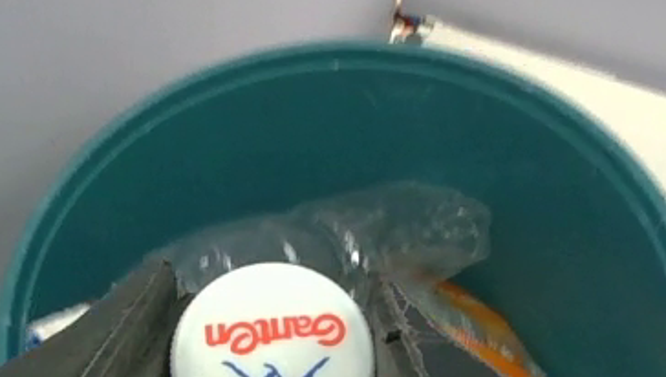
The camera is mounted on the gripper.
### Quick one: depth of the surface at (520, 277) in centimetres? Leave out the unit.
38.1

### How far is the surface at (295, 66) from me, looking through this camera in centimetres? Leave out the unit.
35.3

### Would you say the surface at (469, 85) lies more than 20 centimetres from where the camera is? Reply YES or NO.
YES.

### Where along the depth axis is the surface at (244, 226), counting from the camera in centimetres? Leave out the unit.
37.7

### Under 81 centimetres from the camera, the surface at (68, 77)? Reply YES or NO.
YES.

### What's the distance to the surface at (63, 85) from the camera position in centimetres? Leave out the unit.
39.0

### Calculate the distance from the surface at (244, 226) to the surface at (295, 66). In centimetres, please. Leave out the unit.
8.0

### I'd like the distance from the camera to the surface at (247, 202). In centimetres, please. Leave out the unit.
38.8

